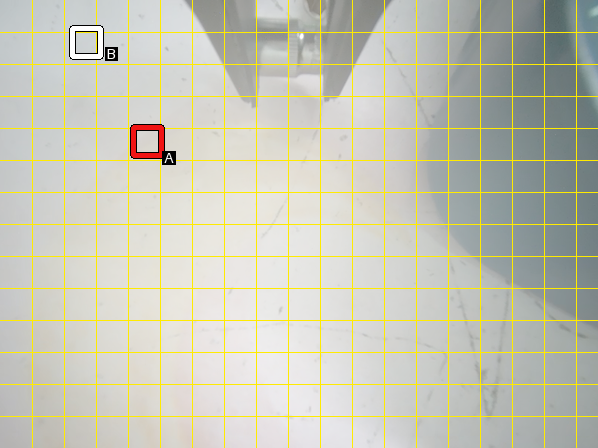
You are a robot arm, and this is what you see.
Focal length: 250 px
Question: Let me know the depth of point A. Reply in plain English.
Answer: Roughly 0.103 m.

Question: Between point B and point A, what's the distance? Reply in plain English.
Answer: The distance is about 0.052 m.

